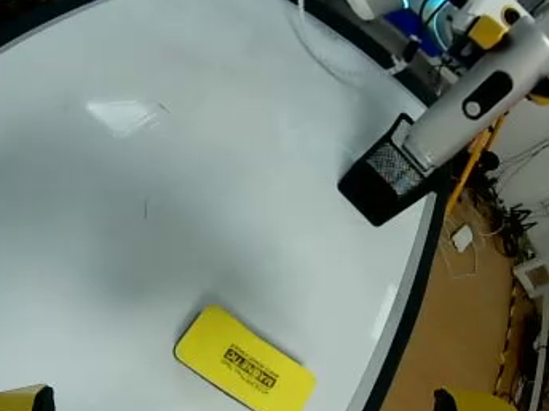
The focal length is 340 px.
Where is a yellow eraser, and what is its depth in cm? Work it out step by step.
Location: (216, 348)
Opposite edges: (228, 392), (265, 341)
Apparent size = √((265 − 228)² + (392 − 341)²) = 63 px
Physical size ≈ 4.8 cm
Distance from the camera = focal length × physical size ÷ apparent size = 340 × 4.8 ÷ 63 = 25.9 cm
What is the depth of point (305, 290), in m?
0.311
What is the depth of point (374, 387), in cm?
30.2
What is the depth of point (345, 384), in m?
0.289
